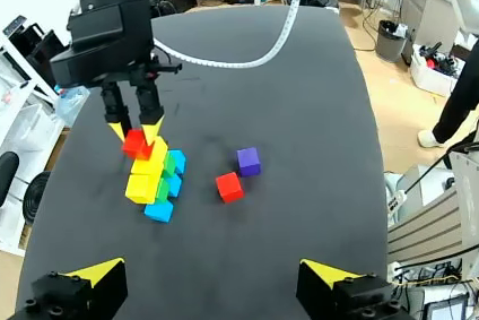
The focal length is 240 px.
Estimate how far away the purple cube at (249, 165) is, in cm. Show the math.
Real size ≈ 4.2 cm
Opposite edges: (246, 148), (251, 176)
Size in the image = sqrt((251 - 246)^2 + (176 - 148)^2) = 28 px
Depth = focal length * real size / size in the image = 240 * 4.2 / 28 = 36.0 cm
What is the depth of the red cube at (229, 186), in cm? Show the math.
Real size ≈ 4.1 cm
Opposite edges: (225, 174), (234, 201)
Size in the image = sqrt((234 - 225)^2 + (201 - 174)^2) = 28 px
Depth = focal length * real size / size in the image = 240 * 4.1 / 28 = 35.1 cm
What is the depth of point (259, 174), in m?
0.365
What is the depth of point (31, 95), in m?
1.494
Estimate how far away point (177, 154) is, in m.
0.381
